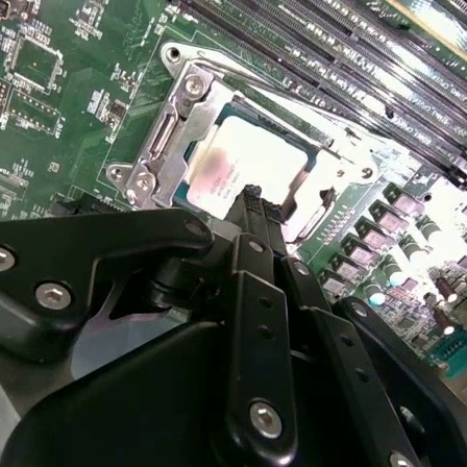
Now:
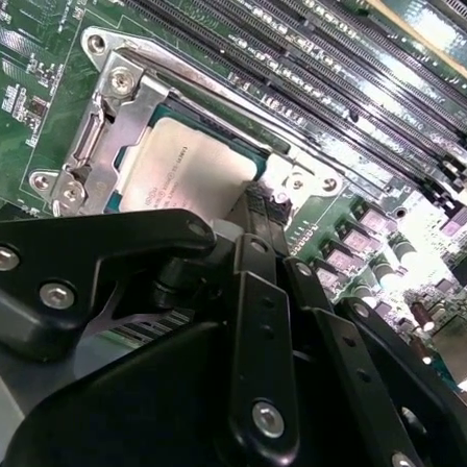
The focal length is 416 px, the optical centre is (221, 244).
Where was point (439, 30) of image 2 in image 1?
[464, 40]
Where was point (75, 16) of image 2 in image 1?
[156, 32]
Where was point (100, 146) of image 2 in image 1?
[173, 141]
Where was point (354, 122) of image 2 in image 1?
[390, 118]
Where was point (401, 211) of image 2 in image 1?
[428, 195]
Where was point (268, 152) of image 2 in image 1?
[314, 146]
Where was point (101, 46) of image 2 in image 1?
[176, 56]
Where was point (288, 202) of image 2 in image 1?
[331, 189]
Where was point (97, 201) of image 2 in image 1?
[167, 190]
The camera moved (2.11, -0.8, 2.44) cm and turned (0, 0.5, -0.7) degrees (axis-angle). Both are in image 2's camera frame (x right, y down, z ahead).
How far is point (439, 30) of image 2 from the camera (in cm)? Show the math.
Same point in image 1: (464, 40)
Lens distortion: small
Corrected for the turn = (464, 40) rotated by (0, -0.5, 0.7) degrees = (462, 44)
Parallax in x = 462 - 439 = 23 px
Pixels from centre = 462 - 221 = 241 px
Depth = (focal length * move right - pixels from centre * move ahead) / parallax = (416 * 2.11 - 241 * 2.44) / 23 = (877.76 - 588.04) / 23 = 289.72 / 23 = 12.6 cm
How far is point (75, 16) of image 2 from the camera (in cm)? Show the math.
Same point in image 1: (156, 32)
Lens distortion: small
Corrected for the turn = (156, 32) rotated by (0, -0.5, 0.7) degrees = (155, 31)
Parallax in x = 155 - 75 = 80 px
Pixels from centre = 155 - 221 = -66 px
Depth = (focal length * move right - pixels from centre * move ahead) / parallax = (416 * 2.11 - (-66) * 2.44) / 80 = (877.76 - (-161.04)) / 80 = 1038.8 / 80 = 13.0 cm
